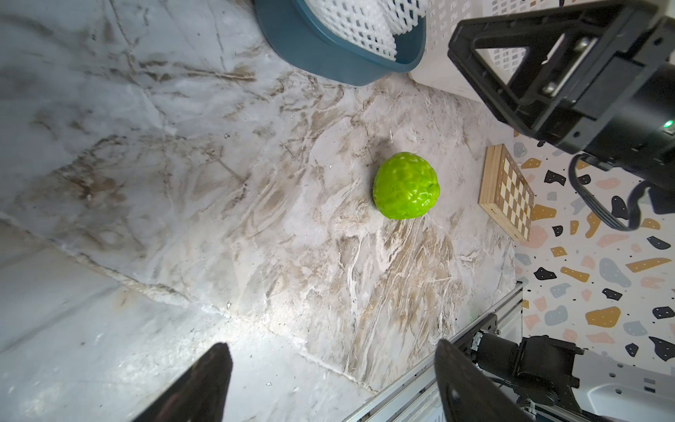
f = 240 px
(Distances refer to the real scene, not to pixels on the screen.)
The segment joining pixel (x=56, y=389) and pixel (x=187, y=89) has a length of 7.4 in.
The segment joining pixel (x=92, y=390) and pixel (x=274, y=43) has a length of 10.2 in.
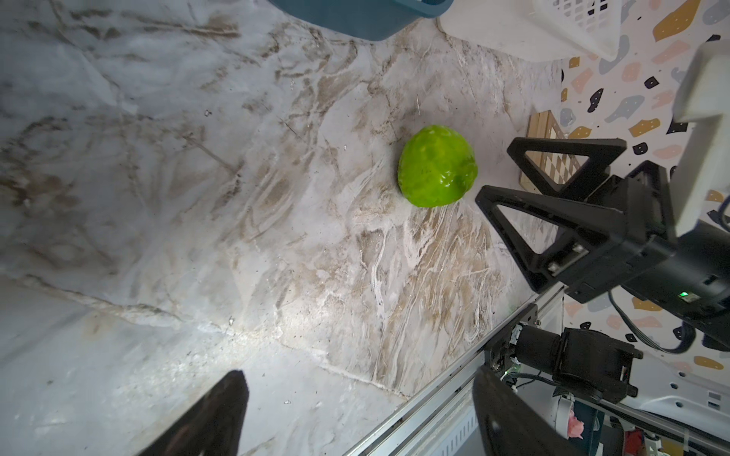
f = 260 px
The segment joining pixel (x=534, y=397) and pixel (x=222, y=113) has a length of 29.4 in.
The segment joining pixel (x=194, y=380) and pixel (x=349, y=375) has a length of 5.0 in.
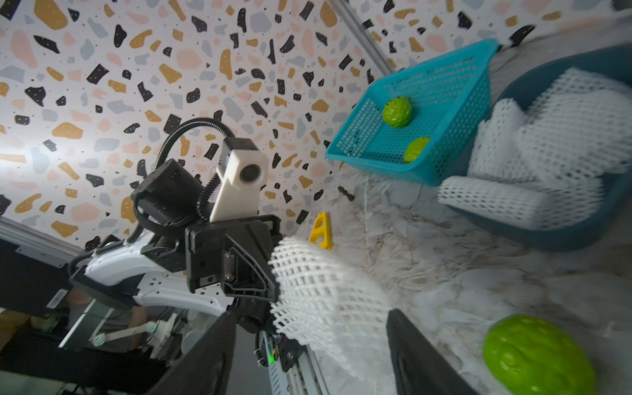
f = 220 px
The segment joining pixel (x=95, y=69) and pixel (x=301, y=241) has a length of 29.5 in.
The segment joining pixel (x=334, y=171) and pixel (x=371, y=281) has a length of 27.6 in.
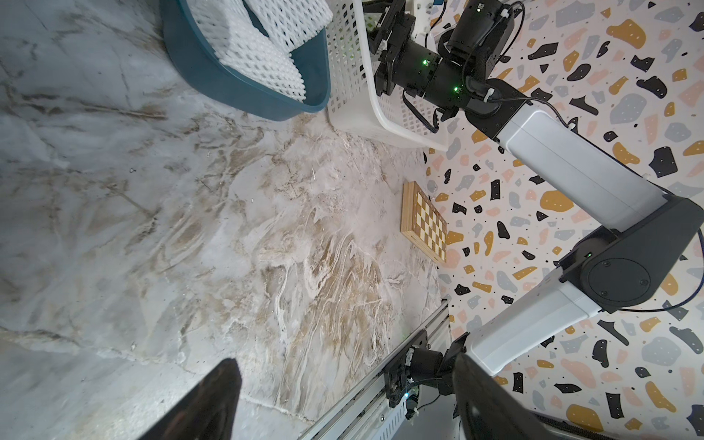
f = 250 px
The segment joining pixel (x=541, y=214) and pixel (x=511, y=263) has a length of 5.5 in.
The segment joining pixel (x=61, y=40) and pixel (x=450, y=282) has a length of 33.2 in.
